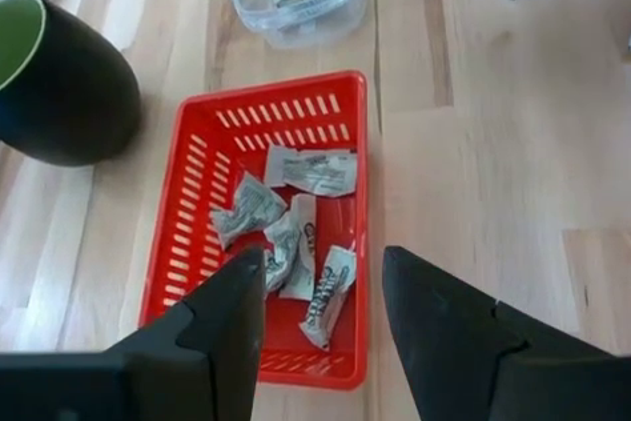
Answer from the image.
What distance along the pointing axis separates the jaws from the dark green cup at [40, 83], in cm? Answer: approximately 16.8cm
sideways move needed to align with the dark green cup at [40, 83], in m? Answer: 0.159m to the left
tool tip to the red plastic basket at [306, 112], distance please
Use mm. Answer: approximately 154mm
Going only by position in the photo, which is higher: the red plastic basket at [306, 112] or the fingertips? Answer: the red plastic basket at [306, 112]
